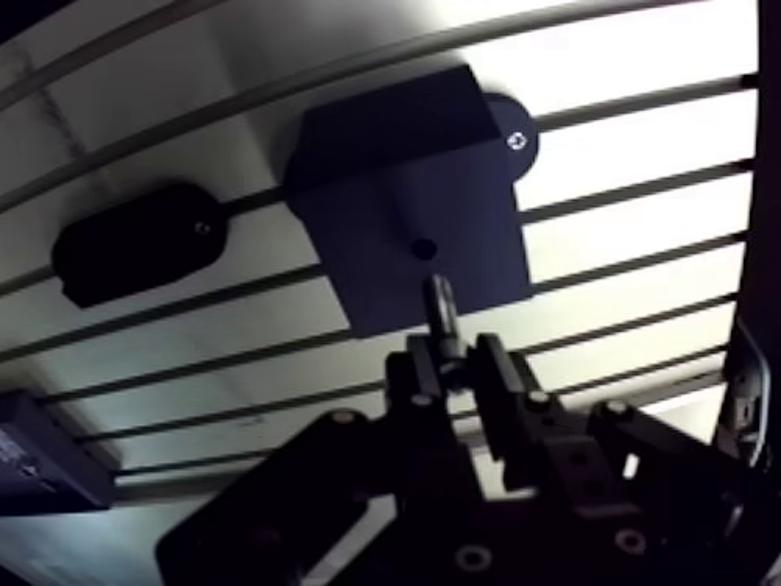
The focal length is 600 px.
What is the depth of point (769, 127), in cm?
120.1
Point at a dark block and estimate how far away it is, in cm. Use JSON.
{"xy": [384, 170], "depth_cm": 19.5}
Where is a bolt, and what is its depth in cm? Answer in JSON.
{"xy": [441, 317], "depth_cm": 19.1}
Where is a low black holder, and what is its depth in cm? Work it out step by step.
Position in the image: (141, 242)
Edge pixels: (125, 202), (159, 286)
Size in the image = sqrt((159 - 125)^2 + (286 - 202)^2) = 91 px
Actual size: about 4.6 cm
Depth = focal length * actual size / size in the image = 600 * 4.6 / 91 = 30.3 cm
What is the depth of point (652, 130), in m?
0.254
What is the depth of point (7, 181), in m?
0.271
